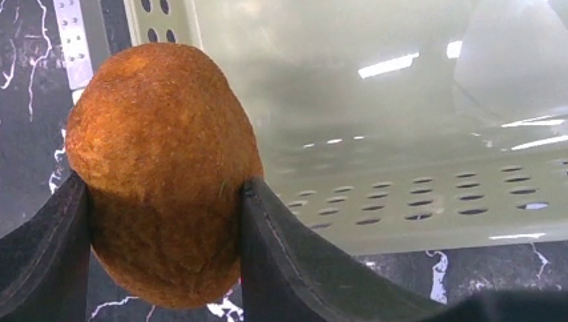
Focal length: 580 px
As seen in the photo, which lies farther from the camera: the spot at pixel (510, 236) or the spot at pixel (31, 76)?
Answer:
the spot at pixel (31, 76)
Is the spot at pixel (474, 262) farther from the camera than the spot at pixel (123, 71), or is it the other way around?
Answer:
the spot at pixel (474, 262)
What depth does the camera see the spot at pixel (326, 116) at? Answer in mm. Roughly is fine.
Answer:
approximately 255 mm
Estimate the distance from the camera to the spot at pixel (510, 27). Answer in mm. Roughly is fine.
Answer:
approximately 233 mm
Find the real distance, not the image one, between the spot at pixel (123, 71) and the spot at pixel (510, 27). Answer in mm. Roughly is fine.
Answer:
approximately 161 mm
